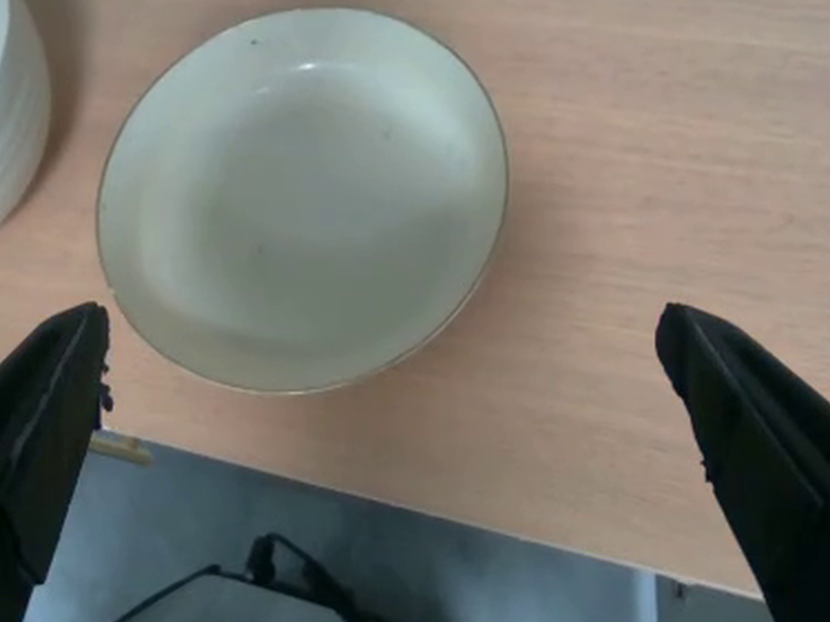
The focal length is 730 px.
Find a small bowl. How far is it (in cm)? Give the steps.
Position in the image: (304, 187)
Edge pixels: (98, 200), (505, 200)
Size in pixels = 505 - 98 = 407 px
Actual size ≈ 14.6 cm
Distance = focal length × actual size / size in pixels = 730 × 14.6 / 407 = 26.2 cm
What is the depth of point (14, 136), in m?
0.26
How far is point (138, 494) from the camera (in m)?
1.06
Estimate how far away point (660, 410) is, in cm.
23.5
